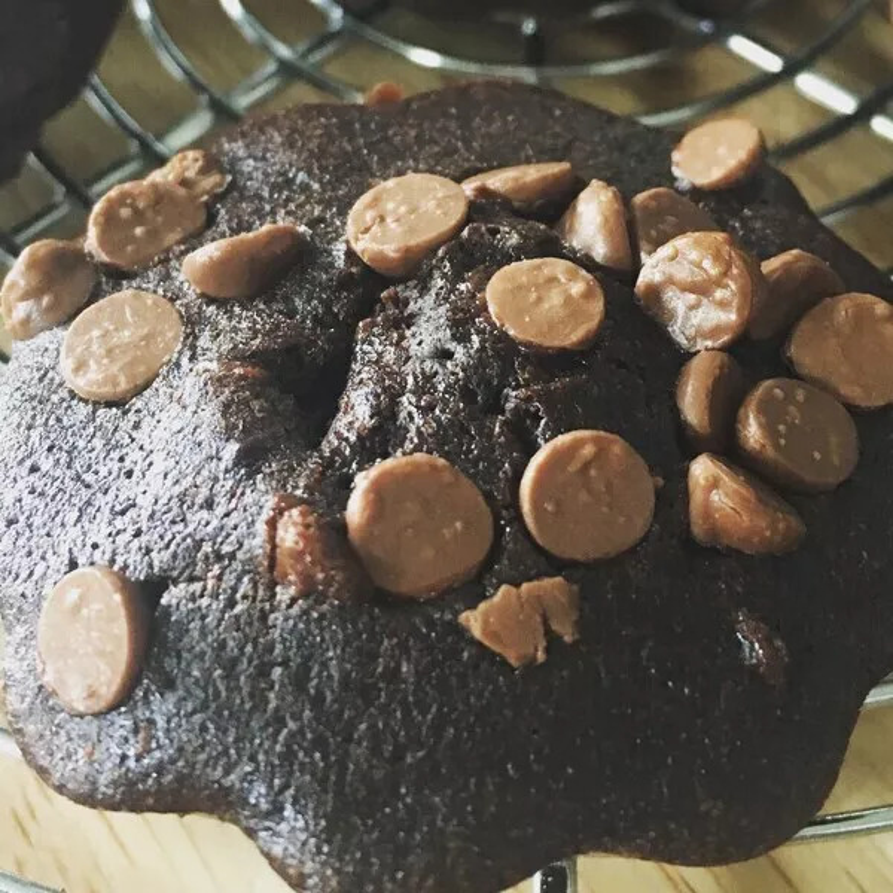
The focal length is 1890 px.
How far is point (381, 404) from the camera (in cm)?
13.2
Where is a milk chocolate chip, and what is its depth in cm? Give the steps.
Position in the image: (418, 524)
Opposite edges: (357, 477), (477, 570)
Size in the image = sqrt((477 - 357)^2 + (570 - 477)^2) = 152 px
Physical size: about 1.0 cm
Depth = focal length * physical size / size in the image = 1890 * 1.0 / 152 = 12.4 cm
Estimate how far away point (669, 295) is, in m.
0.133
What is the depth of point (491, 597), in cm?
12.5
